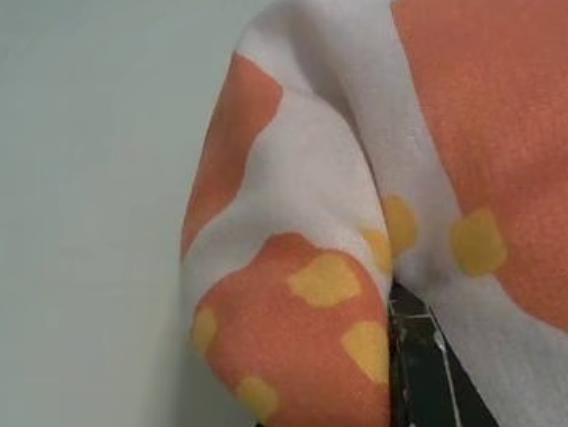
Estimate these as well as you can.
How distant is the point at (335,394) from the point at (349,7)? [inches] About 3.1 inches
How distant is the point at (459,311) from the point at (394,254)? [inches] About 0.6 inches
How distant is the point at (302,354) from the point at (110,399)? [inches] About 13.3 inches
Depth to the point at (394,254), please. [inches] About 4.0 inches
quick q: the point at (349,7) under 2 inches from the cam? (yes/no) No
distance from camera to the point at (335,394)? [inches] About 2.8 inches
what depth is the point at (341,343) at
[inches] About 3.0 inches
